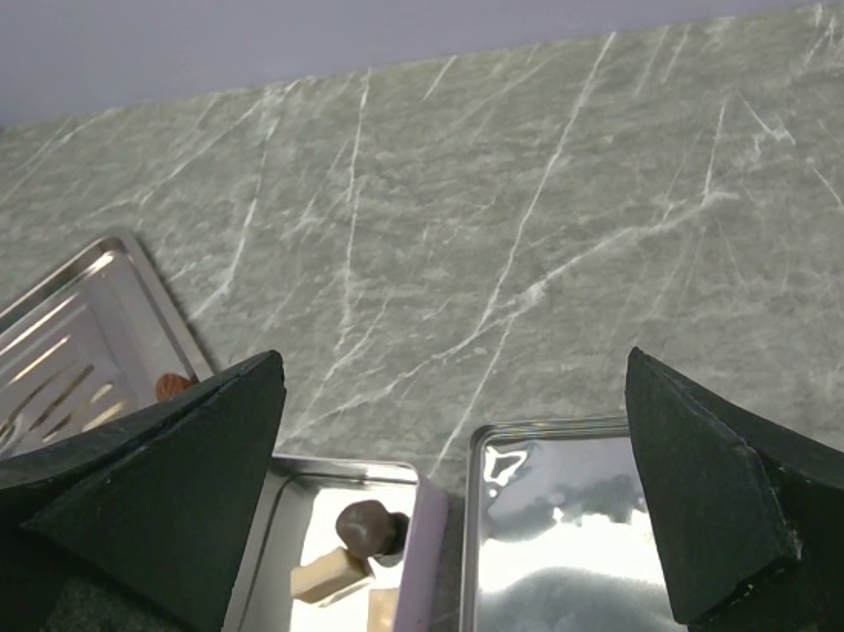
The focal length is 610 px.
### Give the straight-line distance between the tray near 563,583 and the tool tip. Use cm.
21.5 cm

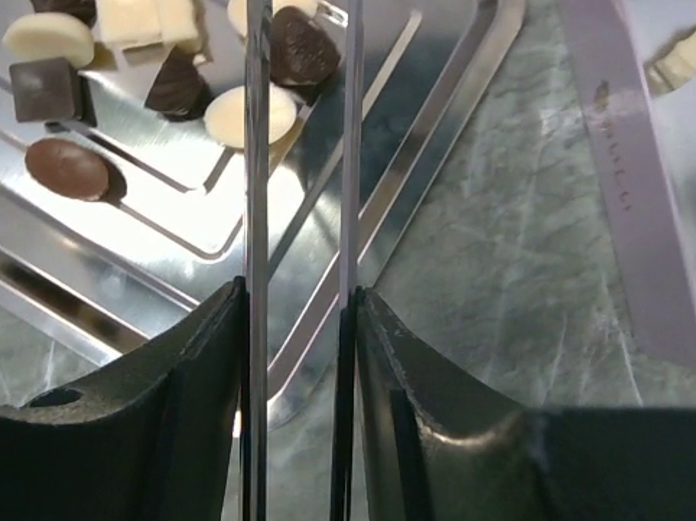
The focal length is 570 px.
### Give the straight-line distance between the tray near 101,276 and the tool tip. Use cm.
15.0 cm

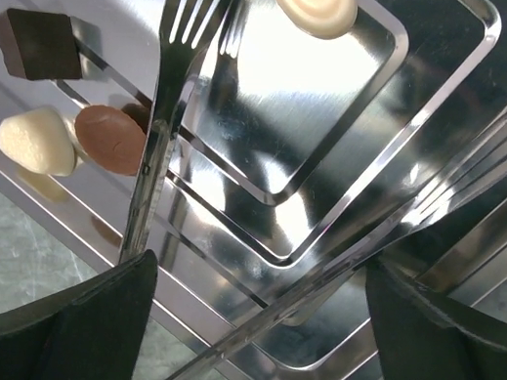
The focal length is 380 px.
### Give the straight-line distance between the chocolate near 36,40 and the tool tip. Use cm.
13.0 cm

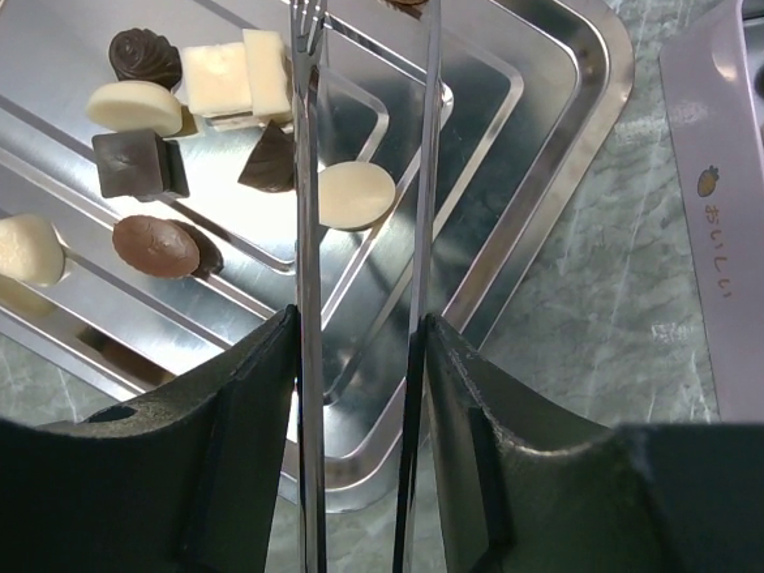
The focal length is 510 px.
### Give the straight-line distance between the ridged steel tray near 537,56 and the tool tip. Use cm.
15.7 cm

